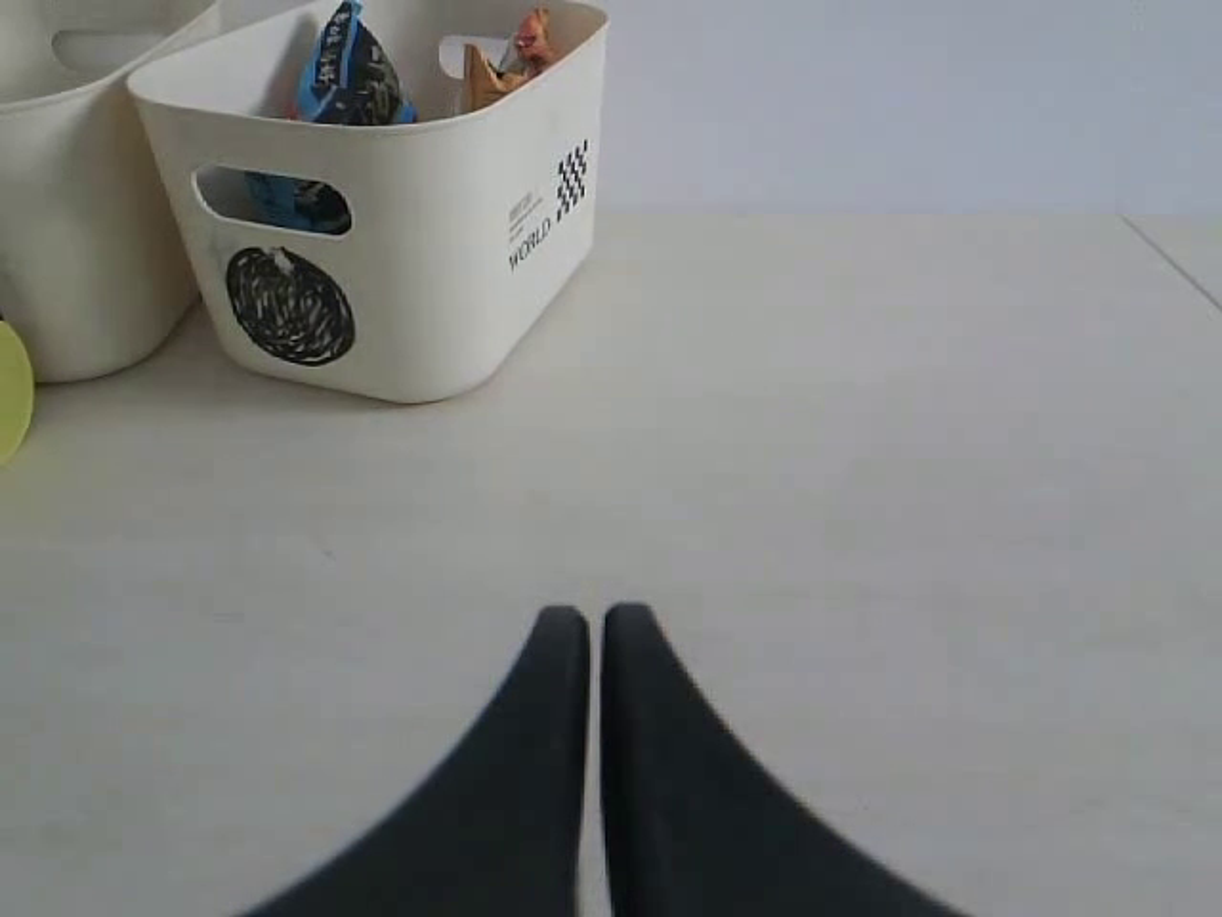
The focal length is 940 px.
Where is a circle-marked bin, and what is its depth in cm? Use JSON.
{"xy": [438, 230], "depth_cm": 40.8}
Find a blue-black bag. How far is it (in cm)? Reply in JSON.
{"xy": [348, 69], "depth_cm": 50.0}
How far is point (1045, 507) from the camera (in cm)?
40.9
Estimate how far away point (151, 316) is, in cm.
49.1
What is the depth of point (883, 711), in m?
0.322
